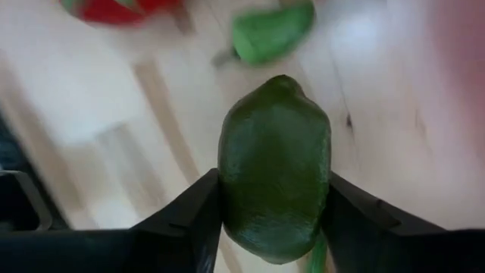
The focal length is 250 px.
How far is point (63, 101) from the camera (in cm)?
15.2
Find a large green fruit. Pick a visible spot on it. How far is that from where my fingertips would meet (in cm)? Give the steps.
Where the fingertips would meet: at (270, 180), depth: about 10.9 cm
Large green fruit: at (275, 135), depth: about 8.5 cm
Forward = object depth - fingertip depth = 8.5 - 10.9 = -2.4 cm
Right of the fingertips: about 0.0 cm
Down from the fingertips: about -2.0 cm
Total distance = sqrt(forward^2 + right^2 + down^2) = sqrt((-2.4)^2 + 0.0^2 + (-2.0)^2) = 3.1 cm
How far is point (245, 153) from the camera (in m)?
0.087
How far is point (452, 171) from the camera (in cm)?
12.5
